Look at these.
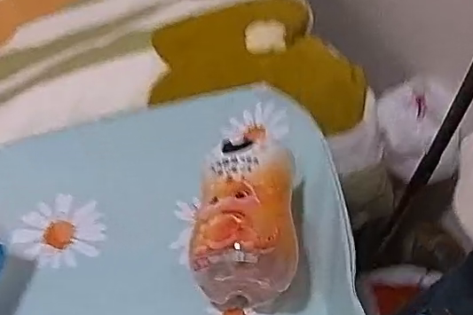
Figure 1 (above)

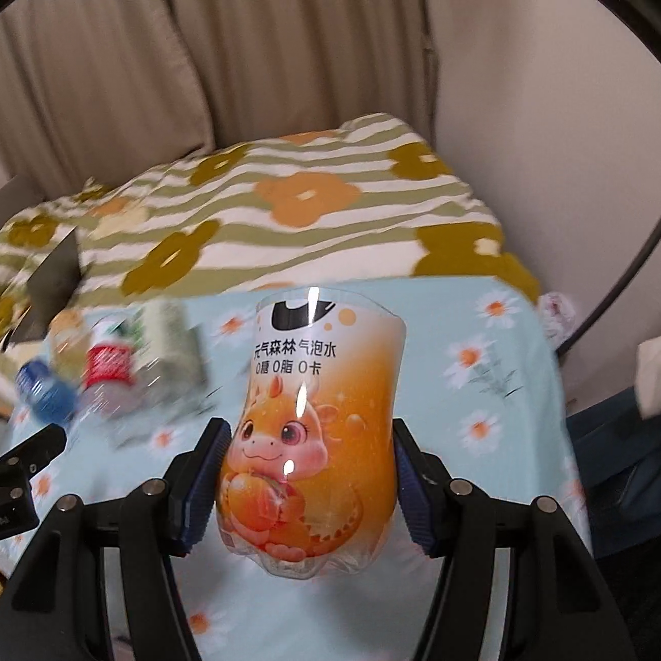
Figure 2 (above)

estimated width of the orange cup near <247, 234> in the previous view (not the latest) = 5 centimetres
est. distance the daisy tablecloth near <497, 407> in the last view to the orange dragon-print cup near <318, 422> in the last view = 24 centimetres
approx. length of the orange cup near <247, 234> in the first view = 10 centimetres
